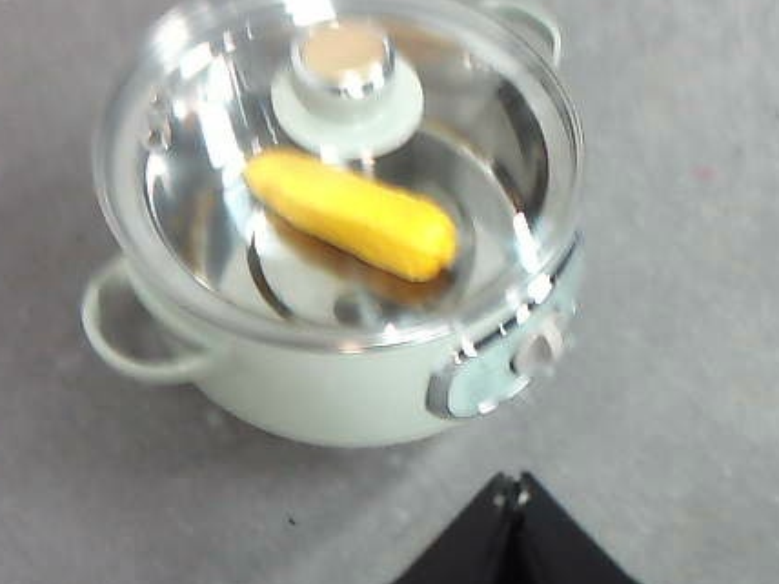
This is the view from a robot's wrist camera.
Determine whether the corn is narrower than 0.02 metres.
No
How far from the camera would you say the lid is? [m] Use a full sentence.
The range from the camera to the lid is 0.393 metres.
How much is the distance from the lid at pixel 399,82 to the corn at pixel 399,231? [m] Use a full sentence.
The corn at pixel 399,231 lies at a distance from the lid at pixel 399,82 of about 0.088 metres.
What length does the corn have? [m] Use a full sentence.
Judging from the image, the corn is about 0.129 metres long.
